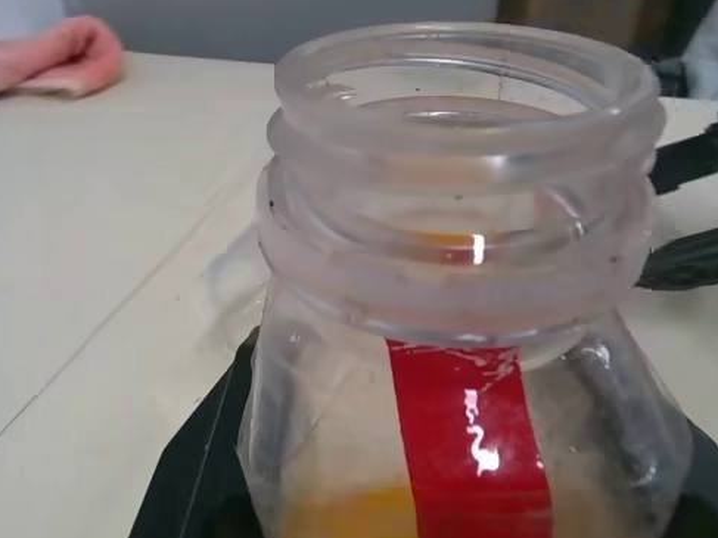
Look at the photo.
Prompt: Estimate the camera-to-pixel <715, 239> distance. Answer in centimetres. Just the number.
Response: 23.6

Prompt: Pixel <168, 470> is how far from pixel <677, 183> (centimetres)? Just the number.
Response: 27.9

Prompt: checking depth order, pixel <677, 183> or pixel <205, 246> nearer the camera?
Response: pixel <677, 183>

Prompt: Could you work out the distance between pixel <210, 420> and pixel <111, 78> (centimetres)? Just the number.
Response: 61.6

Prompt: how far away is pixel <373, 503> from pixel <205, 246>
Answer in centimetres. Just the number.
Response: 30.3

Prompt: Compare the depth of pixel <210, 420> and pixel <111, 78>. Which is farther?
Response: pixel <111, 78>

